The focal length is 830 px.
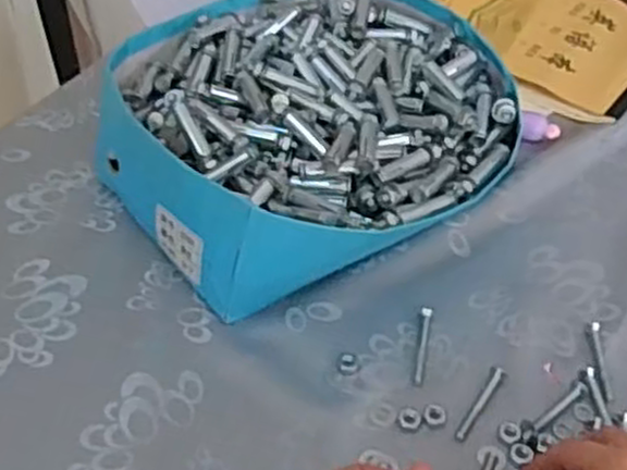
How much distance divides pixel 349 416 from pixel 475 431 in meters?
0.075

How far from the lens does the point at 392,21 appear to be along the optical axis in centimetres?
66.6

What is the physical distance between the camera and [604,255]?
602 mm

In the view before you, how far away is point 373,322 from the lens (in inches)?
21.82

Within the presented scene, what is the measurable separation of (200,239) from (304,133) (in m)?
0.105

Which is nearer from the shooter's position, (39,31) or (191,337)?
(191,337)

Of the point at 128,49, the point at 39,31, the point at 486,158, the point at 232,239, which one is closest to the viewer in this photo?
the point at 232,239

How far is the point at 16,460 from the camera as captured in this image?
0.479m

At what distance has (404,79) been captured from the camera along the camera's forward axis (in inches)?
24.20

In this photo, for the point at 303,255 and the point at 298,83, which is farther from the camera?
the point at 298,83

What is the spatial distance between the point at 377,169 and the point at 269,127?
0.271 ft

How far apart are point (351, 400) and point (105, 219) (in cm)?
23.6

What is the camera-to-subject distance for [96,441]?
1.603 ft

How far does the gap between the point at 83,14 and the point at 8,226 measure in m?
0.785

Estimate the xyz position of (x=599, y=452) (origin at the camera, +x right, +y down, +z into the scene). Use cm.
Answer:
(14.1, 10.7, 41.9)

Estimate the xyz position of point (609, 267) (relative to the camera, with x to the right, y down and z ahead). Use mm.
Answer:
(208, 22, 594)

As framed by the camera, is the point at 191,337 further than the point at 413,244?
No

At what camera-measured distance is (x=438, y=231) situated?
615mm

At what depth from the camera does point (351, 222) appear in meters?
0.529

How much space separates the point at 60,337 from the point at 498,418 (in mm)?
283

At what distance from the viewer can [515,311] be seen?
569 millimetres

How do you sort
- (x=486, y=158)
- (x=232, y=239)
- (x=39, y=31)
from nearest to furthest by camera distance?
(x=232, y=239)
(x=486, y=158)
(x=39, y=31)

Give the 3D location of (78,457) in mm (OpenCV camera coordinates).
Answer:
(-136, 129, 480)
